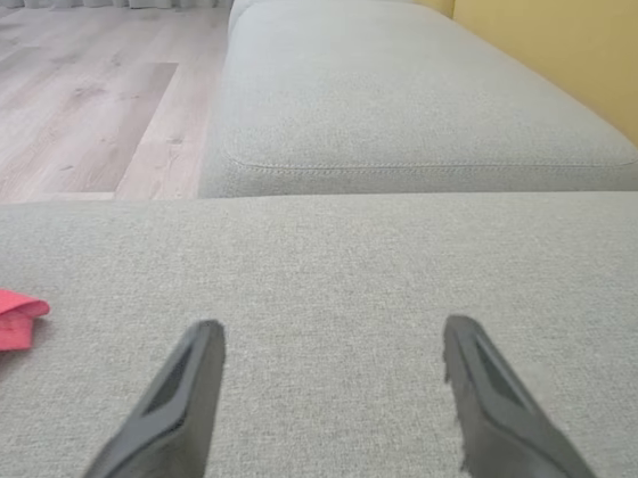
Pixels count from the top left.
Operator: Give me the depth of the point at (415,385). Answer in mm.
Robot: Its depth is about 271 millimetres.
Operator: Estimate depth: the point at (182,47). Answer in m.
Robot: Roughly 2.627 metres from the viewpoint.
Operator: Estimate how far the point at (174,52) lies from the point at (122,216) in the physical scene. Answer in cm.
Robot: The distance is about 229.3 centimetres.
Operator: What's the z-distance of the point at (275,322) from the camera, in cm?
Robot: That's 31.2 centimetres.
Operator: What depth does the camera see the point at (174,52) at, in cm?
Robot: It's roughly 254.2 centimetres from the lens.
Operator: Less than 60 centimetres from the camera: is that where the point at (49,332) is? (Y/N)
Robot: Y.
